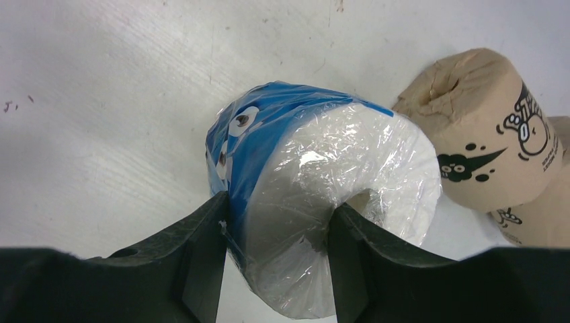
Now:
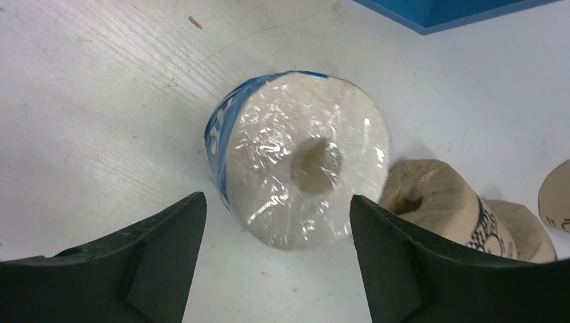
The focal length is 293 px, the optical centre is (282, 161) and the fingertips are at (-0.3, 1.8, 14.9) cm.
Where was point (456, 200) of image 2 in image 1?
[497, 69]
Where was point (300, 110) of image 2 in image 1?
out of view
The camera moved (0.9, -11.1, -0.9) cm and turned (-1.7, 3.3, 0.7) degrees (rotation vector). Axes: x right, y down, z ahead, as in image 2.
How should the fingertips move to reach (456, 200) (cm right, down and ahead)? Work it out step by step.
Match in image 1: (497, 69)
Lens distortion: small
Without the rotation = (497, 69) rotated by (1.7, -3.3, -0.7) degrees = (473, 61)
Shift in y = 61 - 200 = -139 px
Pixels from centre = 61 - 161 = -100 px
Depth = (focal length * move down - pixels from centre * move ahead) / shift = (293 * (-11.1) - (-100) * (-0.9)) / (-139) = (-3252.3 - 90) / (-139) = -3342.3 / (-139) = 24.0 cm
Right of the camera ≈ 14.4 cm
Down from the camera ≈ 3.3 cm
Offset = (right, down, depth) - fingertips = (14.4, 3.3, 24.0) - (-0.3, 1.8, 14.9) = (14.7, 1.5, 9.1) cm
Between the fingers? no
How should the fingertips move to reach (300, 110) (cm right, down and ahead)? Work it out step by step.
Match in image 1: out of view, so can't triangulate
Depth by eye ≈ 16.2 cm
Right of the camera = (x - centre x) * depth / focal length = (300 - 282) * 16.2 / 293 = 1.0 cm
Down from the camera = (y - centre y) * depth / focal length = (110 - 161) * 16.2 / 293 = -2.8 cm
Offset = (right, down, depth) - fingertips = (1.0, -2.8, 16.2) - (-0.3, 1.8, 14.9) = (1.3, -4.6, 1.3) cm
Between the fingers? no
